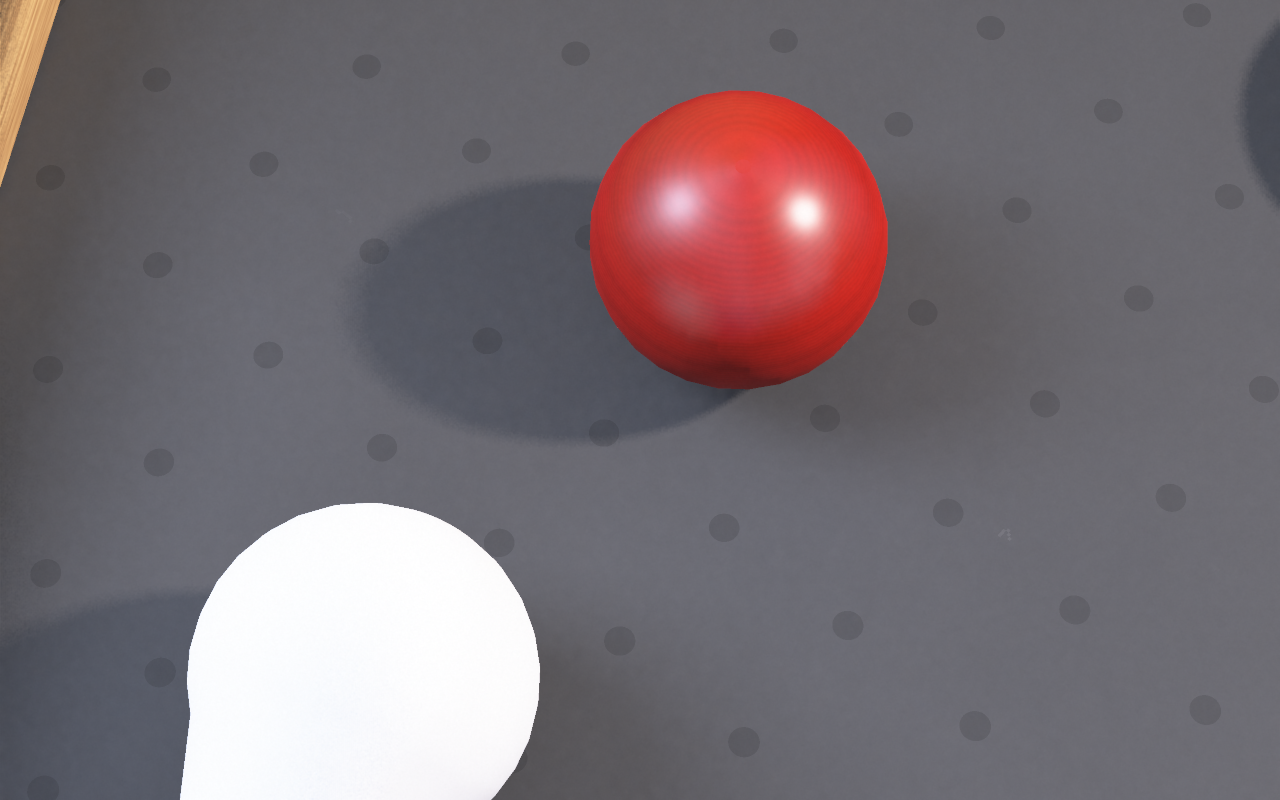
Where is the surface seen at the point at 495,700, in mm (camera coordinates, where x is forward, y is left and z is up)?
(385, 19, -39)

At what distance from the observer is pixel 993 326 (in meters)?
0.448

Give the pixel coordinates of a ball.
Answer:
(738, 240)

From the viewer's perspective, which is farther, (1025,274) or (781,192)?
(1025,274)

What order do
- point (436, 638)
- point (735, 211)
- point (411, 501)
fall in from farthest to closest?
point (411, 501), point (735, 211), point (436, 638)

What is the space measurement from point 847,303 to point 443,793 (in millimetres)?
90

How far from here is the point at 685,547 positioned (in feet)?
1.420

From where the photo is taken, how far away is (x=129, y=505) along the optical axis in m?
0.435

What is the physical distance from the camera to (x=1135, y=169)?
46.0 centimetres

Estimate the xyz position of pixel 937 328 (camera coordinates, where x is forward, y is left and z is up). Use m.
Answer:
(0.448, -0.045, 0.011)

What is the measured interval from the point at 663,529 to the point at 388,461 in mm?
42

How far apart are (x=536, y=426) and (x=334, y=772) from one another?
0.081 meters

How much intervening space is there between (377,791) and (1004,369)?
0.122 m

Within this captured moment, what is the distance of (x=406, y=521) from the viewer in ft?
1.286

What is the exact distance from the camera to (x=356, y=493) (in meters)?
0.436

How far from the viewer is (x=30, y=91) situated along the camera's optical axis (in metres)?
0.464

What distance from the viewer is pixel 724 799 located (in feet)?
1.367

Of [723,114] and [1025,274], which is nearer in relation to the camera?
[723,114]
